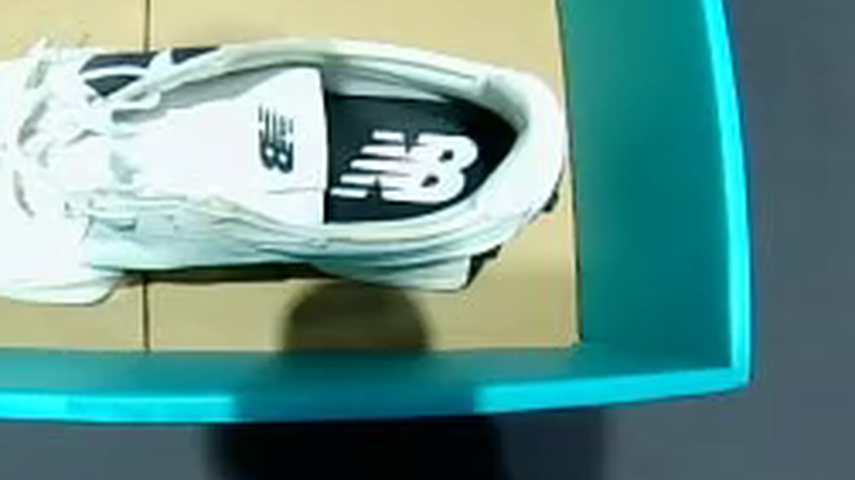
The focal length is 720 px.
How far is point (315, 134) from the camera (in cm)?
23.8
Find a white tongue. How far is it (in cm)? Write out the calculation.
Position in the image: (236, 137)
Opposite edges: (124, 146), (325, 146)
Apparent size = 325 − 124 = 201 px
Actual size ≈ 6.9 cm
Depth = focal length × actual size ÷ apparent size = 720 × 6.9 ÷ 201 = 24.7 cm
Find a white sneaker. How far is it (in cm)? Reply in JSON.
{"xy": [49, 171], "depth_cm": 23.7}
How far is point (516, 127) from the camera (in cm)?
26.0
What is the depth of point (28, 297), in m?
0.291
